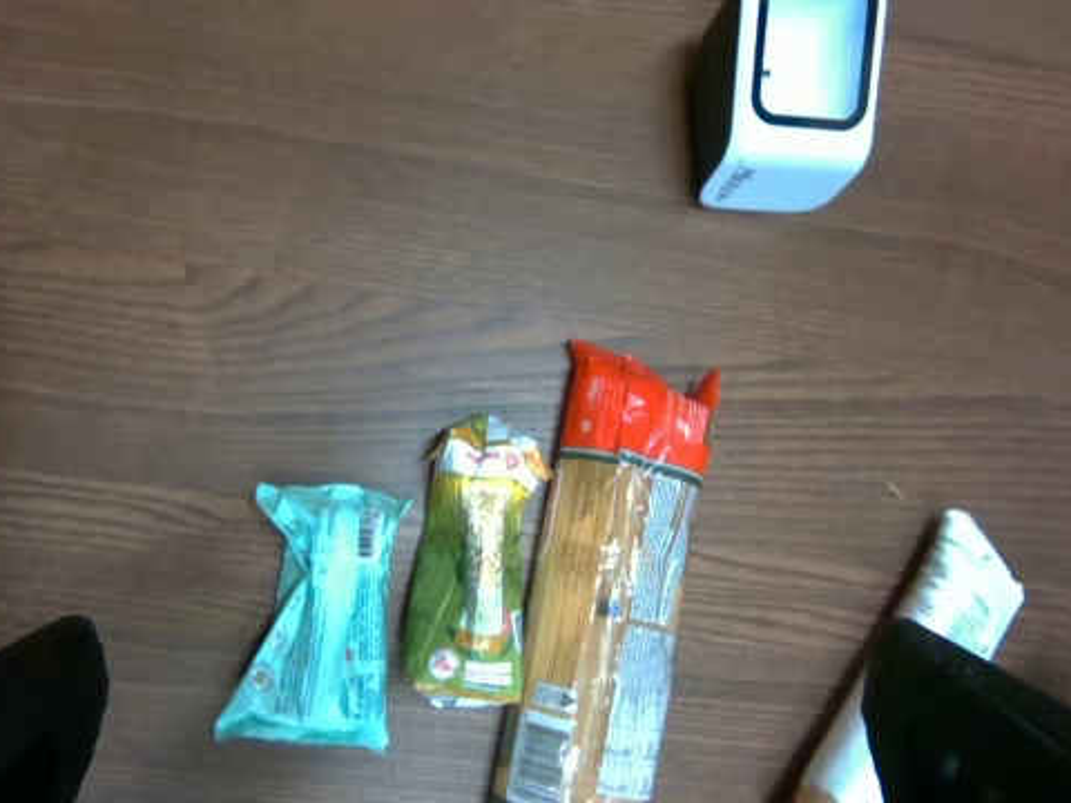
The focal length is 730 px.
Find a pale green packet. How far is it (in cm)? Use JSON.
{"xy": [309, 699], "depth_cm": 33.9}
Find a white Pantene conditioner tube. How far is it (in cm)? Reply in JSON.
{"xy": [965, 598], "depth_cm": 42.2}
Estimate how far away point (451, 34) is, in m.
0.456
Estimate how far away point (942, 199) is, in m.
0.496
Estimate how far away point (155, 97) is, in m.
0.416
